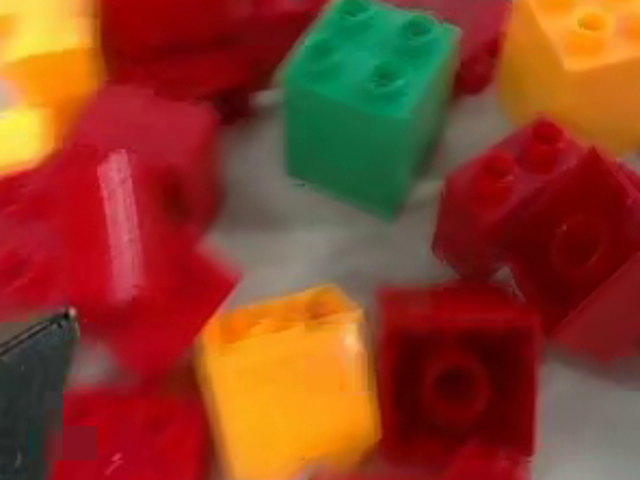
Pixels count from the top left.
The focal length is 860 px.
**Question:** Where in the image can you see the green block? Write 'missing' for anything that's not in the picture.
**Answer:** x=368, y=91

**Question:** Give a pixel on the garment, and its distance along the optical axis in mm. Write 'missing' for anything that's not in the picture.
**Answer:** missing

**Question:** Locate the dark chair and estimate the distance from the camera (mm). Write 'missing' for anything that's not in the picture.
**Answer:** missing

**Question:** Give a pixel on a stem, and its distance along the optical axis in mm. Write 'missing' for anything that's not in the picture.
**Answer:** missing

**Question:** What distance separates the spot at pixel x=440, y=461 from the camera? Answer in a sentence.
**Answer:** Relative to the camera, the spot at pixel x=440, y=461 sits at a depth of 164 millimetres.

